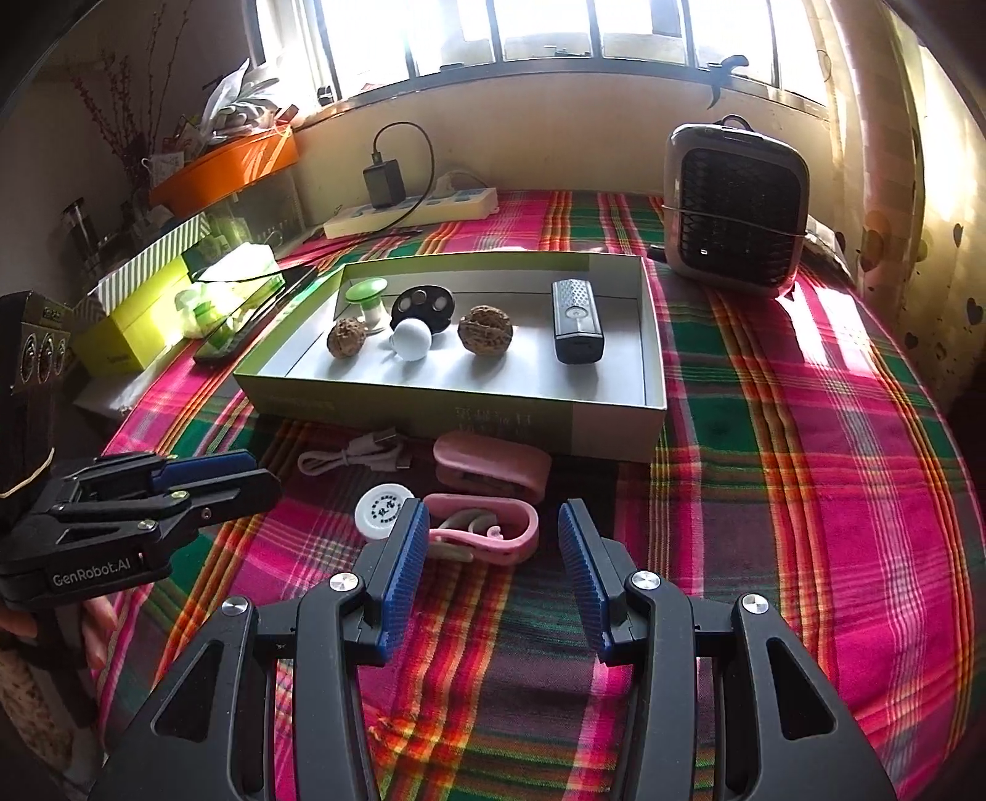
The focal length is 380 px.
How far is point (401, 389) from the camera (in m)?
0.162
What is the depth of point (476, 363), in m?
0.224
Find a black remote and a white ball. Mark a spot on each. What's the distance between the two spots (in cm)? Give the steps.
Black remote: at (580, 340), depth ≈ 19.5 cm
White ball: at (412, 334), depth ≈ 22.1 cm
Difference across the image ≈ 9.5 cm
Depth difference = 22.1 - 19.5 = 2.6 cm
Distance = sqrt(difference across the image^2 + depth difference^2) = sqrt(9.5^2 + 2.6^2) = 9.8 cm
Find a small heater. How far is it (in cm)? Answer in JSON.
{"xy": [734, 185], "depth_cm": 18.9}
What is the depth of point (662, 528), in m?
0.139
